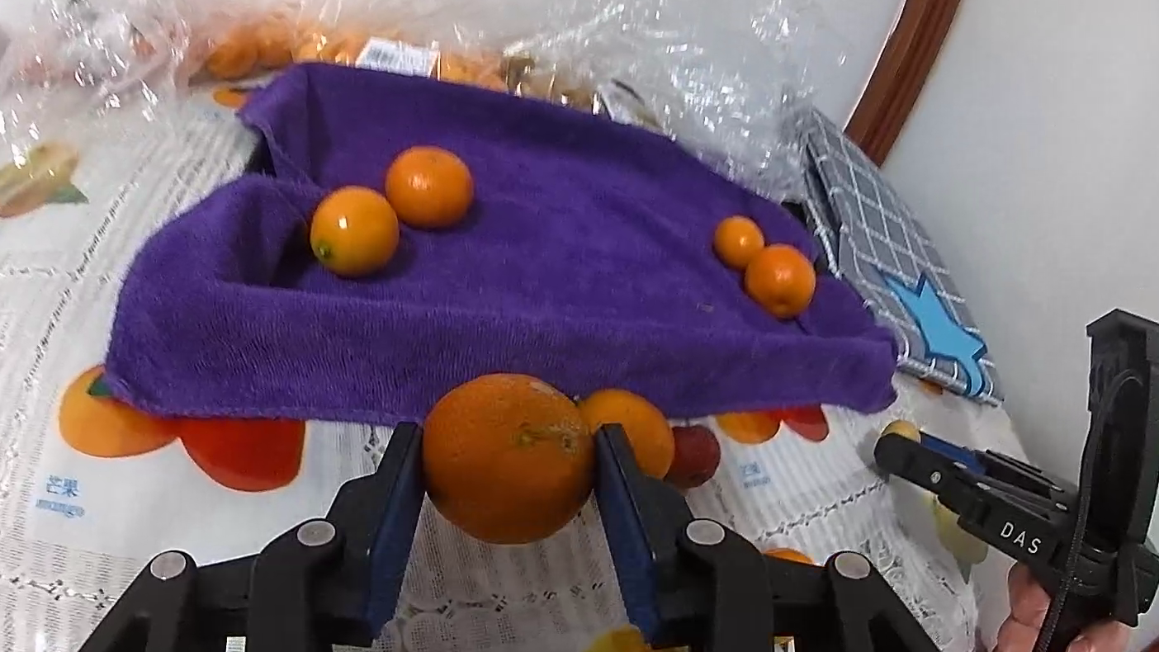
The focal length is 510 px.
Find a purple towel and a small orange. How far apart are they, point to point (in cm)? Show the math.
Purple towel: pixel (583, 276), depth ≈ 24.2 cm
Small orange: pixel (427, 182), depth ≈ 21.5 cm
Gap across the image ≈ 8.1 cm
Depth gap = 24.2 - 21.5 = 2.7 cm
Distance = sqrt(gap across the image^2 + depth gap^2) = sqrt(8.1^2 + 2.7^2) = 8.5 cm
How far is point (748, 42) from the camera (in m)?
0.318
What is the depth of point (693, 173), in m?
0.348
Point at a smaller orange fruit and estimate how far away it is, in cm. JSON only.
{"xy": [780, 276], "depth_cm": 25.2}
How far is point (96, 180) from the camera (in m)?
0.190
